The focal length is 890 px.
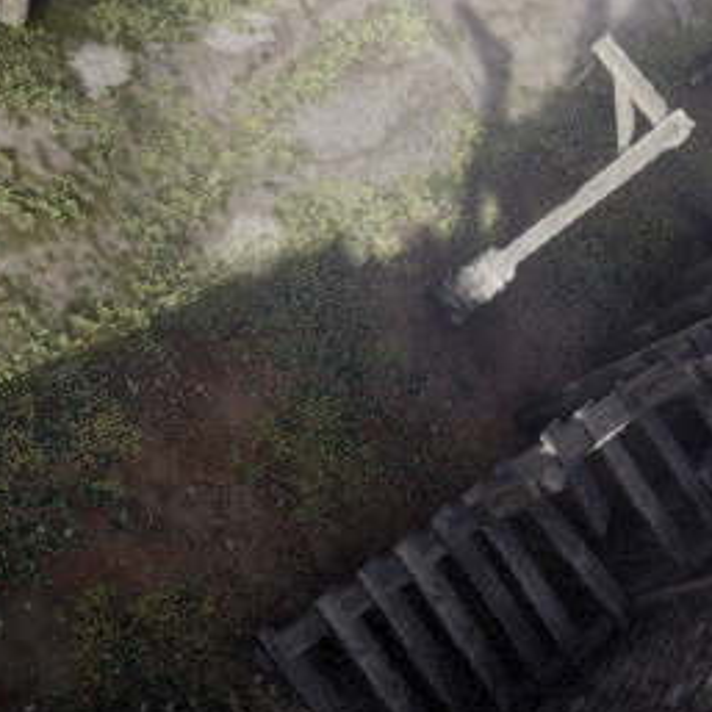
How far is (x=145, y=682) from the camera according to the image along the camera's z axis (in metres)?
9.58

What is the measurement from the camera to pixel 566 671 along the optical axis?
10263 millimetres

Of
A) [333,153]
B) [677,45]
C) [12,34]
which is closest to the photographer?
[12,34]

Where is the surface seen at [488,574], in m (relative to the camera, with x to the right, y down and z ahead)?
(1.58, 2.59, 10.40)

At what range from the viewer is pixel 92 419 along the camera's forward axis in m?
10.4

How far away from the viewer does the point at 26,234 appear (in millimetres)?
11108

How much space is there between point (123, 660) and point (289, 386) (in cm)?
423

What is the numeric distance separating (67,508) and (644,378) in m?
6.89

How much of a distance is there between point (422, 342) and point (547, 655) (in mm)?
5170

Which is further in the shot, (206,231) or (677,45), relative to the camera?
(677,45)

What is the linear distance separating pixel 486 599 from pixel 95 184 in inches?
289

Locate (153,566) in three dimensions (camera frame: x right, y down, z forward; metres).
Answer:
(-2.34, 2.45, 10.27)

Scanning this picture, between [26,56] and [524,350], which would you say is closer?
[26,56]

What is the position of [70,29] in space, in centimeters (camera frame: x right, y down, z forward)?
(-407, -466, 1281)

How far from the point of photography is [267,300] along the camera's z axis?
12616 millimetres

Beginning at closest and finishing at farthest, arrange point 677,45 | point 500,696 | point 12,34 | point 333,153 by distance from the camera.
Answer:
point 500,696 → point 12,34 → point 333,153 → point 677,45

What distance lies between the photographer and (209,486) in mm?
11007

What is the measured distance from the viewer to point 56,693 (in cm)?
911

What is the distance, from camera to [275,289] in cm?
1276

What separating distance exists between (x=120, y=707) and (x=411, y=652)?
3.26m

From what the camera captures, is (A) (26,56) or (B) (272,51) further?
(B) (272,51)

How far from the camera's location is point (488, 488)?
411 inches

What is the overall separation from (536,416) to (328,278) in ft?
12.5
